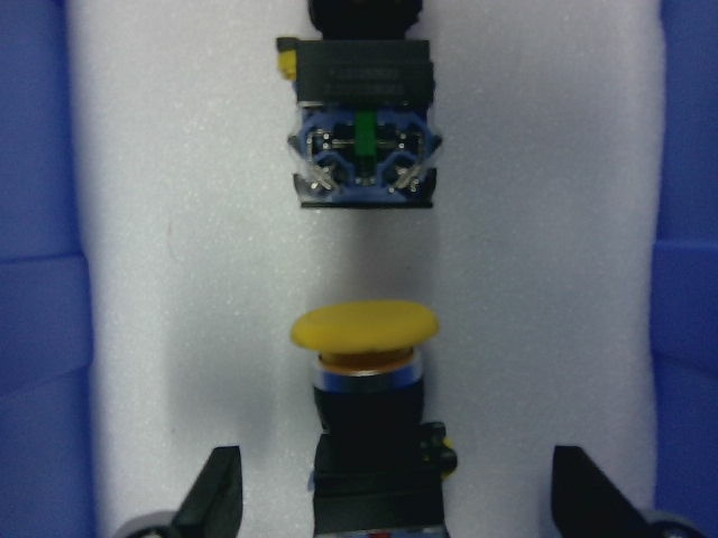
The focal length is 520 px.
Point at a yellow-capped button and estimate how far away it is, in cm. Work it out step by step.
Location: (357, 327)
Edge pixels: (290, 332), (438, 322)
Size in the image = √((438 − 290)² + (332 − 322)²) = 148 px
Physical size ≈ 4.3 cm
Distance = focal length × physical size / size in the image = 520 × 4.3 / 148 = 15.1 cm
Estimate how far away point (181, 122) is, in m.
0.153
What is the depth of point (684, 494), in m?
0.145
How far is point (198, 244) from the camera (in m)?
0.156
